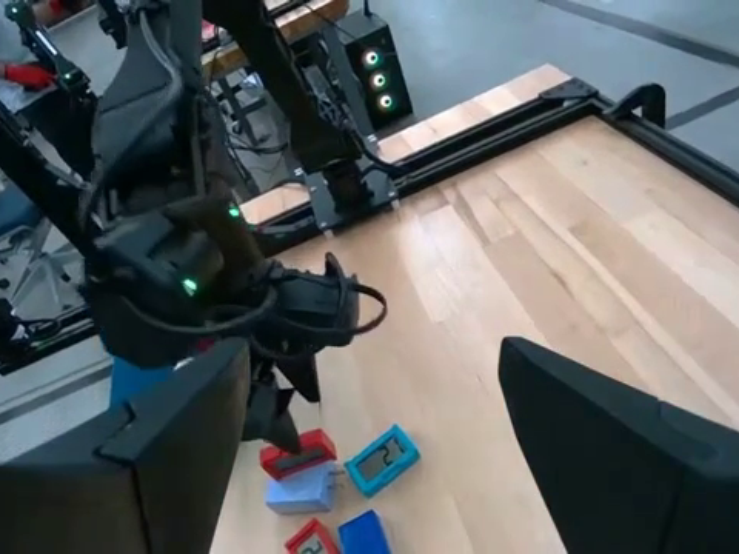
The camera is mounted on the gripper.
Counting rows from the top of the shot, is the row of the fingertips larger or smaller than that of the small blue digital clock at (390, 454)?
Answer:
Smaller.
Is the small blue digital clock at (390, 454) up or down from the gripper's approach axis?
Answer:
Down.
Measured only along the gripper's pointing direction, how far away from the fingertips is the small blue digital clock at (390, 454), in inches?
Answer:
10.9 inches.
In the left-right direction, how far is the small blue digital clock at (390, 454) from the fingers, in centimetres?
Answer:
4.0 centimetres to the right.
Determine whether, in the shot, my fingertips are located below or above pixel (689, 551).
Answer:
Above.
